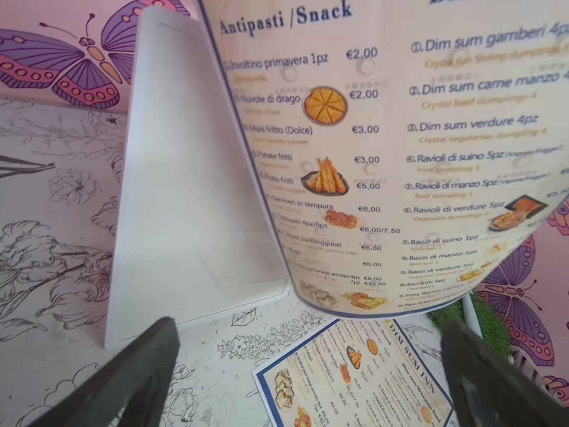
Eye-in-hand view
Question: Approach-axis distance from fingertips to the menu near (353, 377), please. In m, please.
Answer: I'd say 0.169 m.

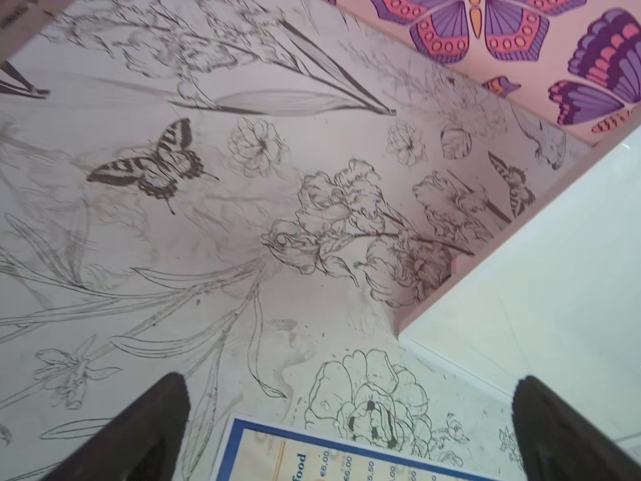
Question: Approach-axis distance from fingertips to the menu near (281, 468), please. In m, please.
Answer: I'd say 0.065 m.

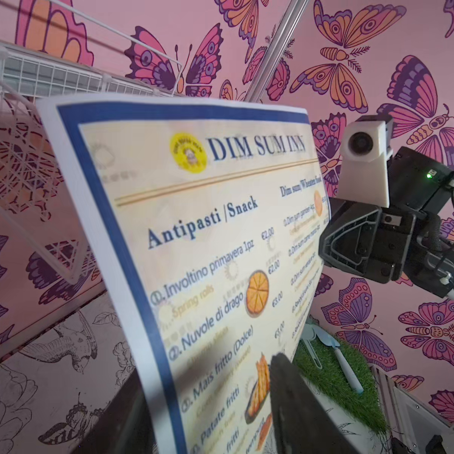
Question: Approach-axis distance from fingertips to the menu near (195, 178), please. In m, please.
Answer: I'd say 0.022 m.

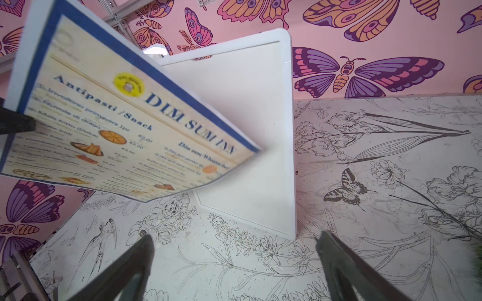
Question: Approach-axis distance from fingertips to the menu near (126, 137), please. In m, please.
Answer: I'd say 0.095 m.

